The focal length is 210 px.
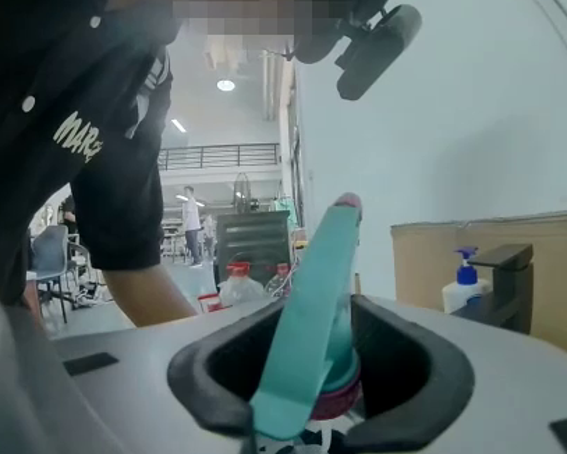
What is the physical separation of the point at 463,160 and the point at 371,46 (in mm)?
327

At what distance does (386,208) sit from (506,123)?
0.496 m

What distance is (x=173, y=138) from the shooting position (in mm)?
5177

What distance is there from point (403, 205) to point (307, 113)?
5.427 ft

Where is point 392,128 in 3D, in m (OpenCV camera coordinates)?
(0.344, -0.313, 0.569)

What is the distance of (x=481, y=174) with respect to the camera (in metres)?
0.287

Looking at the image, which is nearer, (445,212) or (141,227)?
(141,227)

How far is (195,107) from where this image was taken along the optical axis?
17.281 feet

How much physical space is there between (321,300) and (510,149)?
414 millimetres

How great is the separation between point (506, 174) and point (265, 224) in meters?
1.358

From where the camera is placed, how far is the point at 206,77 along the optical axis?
15.444 feet

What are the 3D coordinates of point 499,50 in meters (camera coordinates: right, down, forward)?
(0.359, -0.293, 0.163)

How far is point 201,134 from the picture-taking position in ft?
17.932

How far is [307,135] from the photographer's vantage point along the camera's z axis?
1976mm

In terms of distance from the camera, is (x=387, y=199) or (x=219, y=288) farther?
(x=219, y=288)

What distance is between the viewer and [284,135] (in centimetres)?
576.4

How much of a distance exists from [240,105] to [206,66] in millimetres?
1423

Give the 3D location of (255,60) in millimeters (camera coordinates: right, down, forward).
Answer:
(-889, -4178, 4456)

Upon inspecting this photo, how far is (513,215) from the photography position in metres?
0.231

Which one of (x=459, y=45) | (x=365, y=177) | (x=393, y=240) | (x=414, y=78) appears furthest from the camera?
(x=365, y=177)

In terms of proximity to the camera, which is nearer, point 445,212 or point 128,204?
point 128,204

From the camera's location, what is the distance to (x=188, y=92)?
15.780 feet

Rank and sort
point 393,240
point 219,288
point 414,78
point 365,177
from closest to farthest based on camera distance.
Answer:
1. point 414,78
2. point 393,240
3. point 365,177
4. point 219,288
